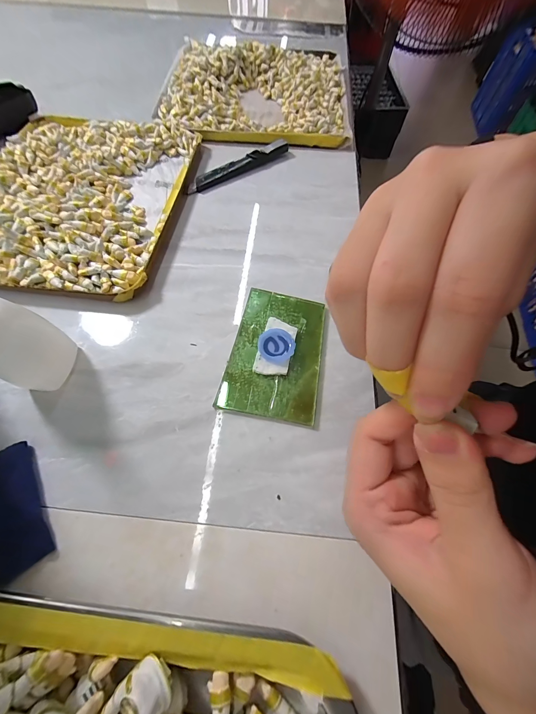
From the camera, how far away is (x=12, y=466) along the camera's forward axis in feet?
0.56

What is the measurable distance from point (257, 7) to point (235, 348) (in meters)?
1.12

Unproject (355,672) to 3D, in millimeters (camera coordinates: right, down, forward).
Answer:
(43, 156, 137)

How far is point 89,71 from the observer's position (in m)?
0.71

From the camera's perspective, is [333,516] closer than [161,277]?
Yes

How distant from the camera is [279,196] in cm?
29.4

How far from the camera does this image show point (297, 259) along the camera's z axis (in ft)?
0.84

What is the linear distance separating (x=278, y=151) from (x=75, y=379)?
1.039ft

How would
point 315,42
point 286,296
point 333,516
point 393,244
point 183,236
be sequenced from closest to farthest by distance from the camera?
point 393,244 → point 333,516 → point 286,296 → point 183,236 → point 315,42

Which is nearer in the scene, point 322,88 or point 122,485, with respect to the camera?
point 122,485

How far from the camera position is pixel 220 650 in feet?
0.41

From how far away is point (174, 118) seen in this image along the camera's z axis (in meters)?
0.34

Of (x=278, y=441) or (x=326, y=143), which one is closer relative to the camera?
(x=278, y=441)

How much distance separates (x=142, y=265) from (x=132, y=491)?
0.574 ft

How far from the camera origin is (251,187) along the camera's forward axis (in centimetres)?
29.9

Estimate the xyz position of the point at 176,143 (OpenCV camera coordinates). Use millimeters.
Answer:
(-103, -239, 310)

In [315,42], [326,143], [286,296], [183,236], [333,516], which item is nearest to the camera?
[333,516]

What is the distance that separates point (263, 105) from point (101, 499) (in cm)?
48.2

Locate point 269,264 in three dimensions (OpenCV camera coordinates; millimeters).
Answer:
(2, -84, 253)

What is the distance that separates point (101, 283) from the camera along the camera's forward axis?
0.22 meters

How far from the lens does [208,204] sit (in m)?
0.28

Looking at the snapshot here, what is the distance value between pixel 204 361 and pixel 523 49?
2.42 metres

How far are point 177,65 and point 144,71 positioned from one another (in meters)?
0.55
